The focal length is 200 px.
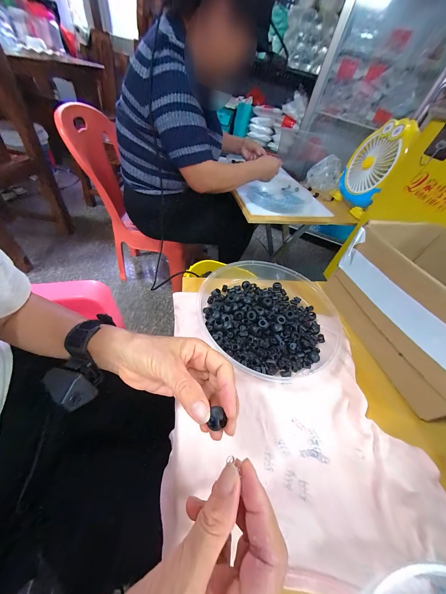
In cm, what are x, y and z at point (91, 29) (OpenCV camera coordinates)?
(-95.3, -192.6, 148.7)

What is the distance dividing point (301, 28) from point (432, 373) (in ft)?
5.569

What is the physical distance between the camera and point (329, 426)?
0.254 m

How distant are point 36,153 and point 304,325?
133.7 cm

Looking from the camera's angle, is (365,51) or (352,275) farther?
(365,51)

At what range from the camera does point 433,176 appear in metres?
0.500

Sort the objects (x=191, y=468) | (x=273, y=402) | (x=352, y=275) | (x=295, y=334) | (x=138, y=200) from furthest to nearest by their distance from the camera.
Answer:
1. (x=138, y=200)
2. (x=352, y=275)
3. (x=295, y=334)
4. (x=273, y=402)
5. (x=191, y=468)

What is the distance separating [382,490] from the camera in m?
0.218

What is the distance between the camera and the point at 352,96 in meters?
1.215

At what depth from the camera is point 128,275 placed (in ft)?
3.550

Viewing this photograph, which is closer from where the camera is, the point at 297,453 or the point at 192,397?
the point at 192,397

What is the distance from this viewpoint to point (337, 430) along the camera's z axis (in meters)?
0.252

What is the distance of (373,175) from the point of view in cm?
71.1

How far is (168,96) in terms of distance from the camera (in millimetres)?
460

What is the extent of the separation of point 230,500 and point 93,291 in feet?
1.260

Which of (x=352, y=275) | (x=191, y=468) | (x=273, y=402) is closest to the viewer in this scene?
(x=191, y=468)

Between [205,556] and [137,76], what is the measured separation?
770 mm

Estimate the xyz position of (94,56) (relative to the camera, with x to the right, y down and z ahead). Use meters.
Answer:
(-0.981, -1.825, 1.562)

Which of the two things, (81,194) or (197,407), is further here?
(81,194)

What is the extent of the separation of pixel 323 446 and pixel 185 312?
10.48 inches

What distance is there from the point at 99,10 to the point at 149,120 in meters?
1.845

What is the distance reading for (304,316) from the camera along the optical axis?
0.365 meters

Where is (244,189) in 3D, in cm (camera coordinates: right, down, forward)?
(7.5, -38.7, 73.5)
